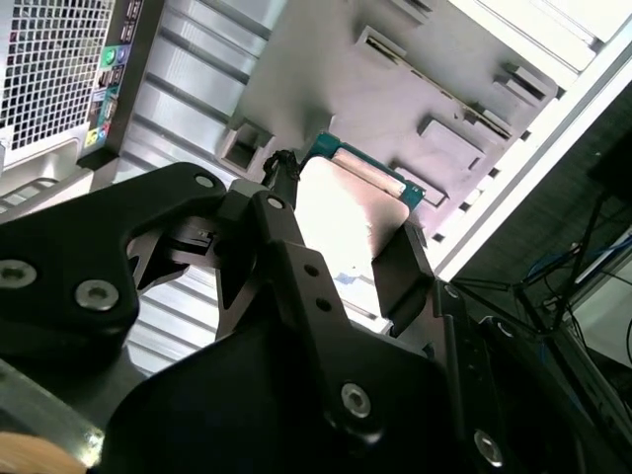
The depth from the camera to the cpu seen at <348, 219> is 0.15 metres.
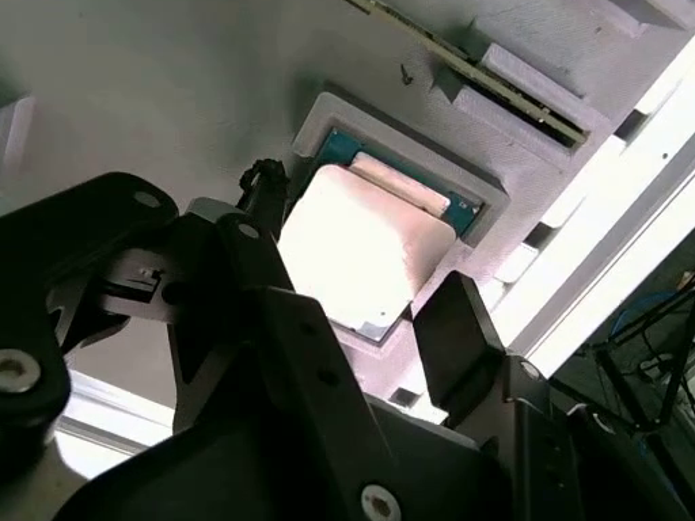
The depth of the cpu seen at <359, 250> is 0.15 metres.
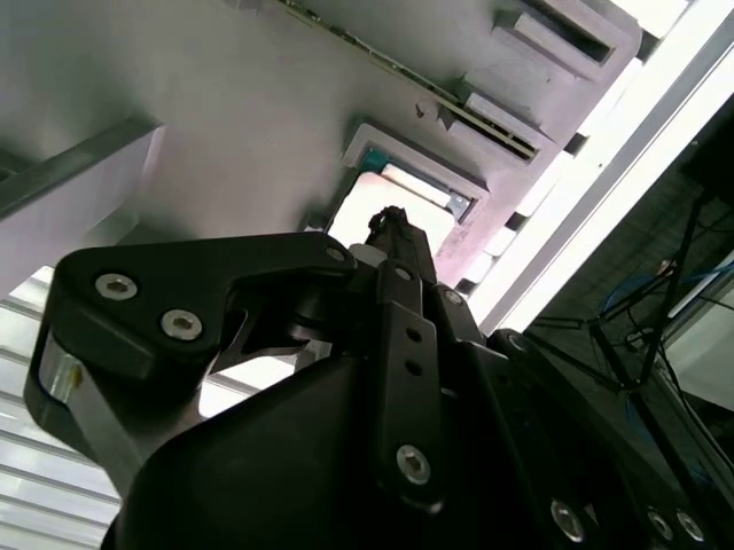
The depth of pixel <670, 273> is 1.02 metres.
